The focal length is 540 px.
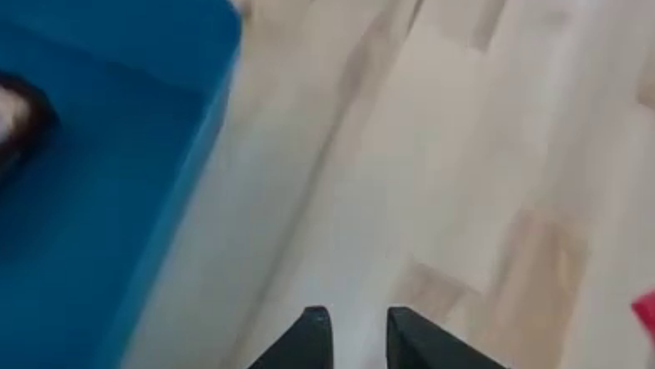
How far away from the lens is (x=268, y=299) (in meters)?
0.246

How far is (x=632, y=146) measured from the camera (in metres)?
0.304

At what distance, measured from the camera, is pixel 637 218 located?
28.9 centimetres

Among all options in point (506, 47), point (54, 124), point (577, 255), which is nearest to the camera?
point (54, 124)

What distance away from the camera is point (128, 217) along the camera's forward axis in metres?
0.248

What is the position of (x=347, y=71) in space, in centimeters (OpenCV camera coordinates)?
(1.0, -5.9, 29.3)

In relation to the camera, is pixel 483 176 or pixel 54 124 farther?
pixel 483 176

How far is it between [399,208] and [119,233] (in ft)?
0.439

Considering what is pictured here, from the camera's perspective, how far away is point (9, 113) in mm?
231

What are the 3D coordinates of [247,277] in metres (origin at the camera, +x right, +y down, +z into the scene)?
(-0.037, 0.043, 0.248)

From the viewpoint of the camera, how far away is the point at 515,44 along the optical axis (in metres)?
0.316

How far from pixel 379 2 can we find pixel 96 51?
153 millimetres

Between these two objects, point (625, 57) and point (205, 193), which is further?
point (625, 57)

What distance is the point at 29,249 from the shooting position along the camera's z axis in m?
0.236

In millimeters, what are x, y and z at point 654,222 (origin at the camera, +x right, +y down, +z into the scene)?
(173, 20, 290)

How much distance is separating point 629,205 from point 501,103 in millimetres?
86

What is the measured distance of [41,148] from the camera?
25.2 centimetres

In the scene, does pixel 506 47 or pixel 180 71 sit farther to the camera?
pixel 506 47

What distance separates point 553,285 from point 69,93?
0.256 metres

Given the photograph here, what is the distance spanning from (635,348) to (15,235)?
0.299m

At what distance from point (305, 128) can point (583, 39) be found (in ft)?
0.571

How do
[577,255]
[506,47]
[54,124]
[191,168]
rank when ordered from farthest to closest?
[506,47] → [577,255] → [54,124] → [191,168]

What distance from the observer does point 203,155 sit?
23.9cm
